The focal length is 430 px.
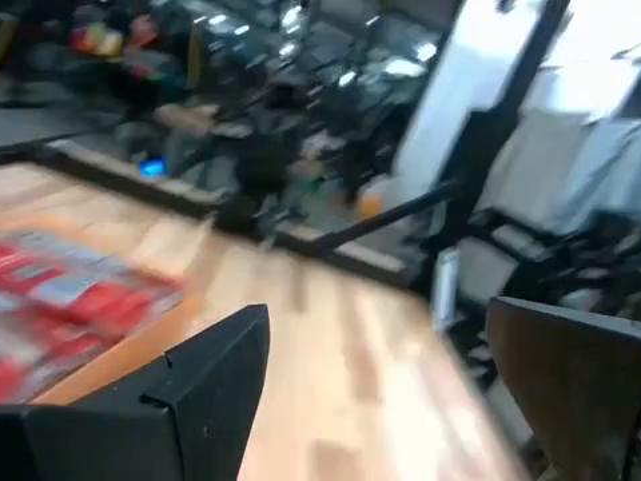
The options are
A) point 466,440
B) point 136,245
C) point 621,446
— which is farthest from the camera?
point 136,245

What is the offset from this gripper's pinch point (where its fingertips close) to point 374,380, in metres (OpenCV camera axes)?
(0.056, 0.161, 0.449)

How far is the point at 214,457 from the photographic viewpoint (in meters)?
0.075

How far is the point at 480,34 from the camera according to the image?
3.471 m

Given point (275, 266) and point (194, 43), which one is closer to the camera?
point (275, 266)

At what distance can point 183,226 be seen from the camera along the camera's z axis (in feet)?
2.641

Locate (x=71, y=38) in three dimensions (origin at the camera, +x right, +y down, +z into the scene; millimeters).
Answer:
(-1960, -1593, 3462)

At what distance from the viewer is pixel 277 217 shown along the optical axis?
81.1cm

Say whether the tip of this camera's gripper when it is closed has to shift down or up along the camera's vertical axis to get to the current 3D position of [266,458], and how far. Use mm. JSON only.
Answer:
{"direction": "down", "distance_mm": 167}

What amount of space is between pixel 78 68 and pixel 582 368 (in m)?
4.217

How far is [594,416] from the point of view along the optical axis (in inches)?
2.57

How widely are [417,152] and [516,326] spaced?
147.35 inches

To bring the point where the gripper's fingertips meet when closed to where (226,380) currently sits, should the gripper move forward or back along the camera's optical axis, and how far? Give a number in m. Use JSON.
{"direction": "back", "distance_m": 0.029}

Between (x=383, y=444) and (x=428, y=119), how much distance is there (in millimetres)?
3485

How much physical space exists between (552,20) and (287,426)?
745 mm

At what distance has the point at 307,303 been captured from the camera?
69.5cm

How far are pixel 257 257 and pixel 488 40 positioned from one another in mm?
3478

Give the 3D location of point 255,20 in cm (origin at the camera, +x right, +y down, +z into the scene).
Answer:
(-51.1, -173.6, 344.1)

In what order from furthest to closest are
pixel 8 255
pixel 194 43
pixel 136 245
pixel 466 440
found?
pixel 194 43, pixel 136 245, pixel 466 440, pixel 8 255

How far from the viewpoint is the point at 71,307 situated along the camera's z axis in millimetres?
321

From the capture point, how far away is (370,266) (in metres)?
0.893

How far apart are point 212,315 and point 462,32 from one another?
3.654m

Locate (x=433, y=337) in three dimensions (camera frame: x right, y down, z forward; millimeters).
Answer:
(202, 173, 764)

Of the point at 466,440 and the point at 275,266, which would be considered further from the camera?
the point at 275,266

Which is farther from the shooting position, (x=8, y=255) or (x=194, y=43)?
(x=194, y=43)

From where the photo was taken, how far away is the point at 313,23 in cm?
344.8

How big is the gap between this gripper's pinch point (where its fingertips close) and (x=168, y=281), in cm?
33.6
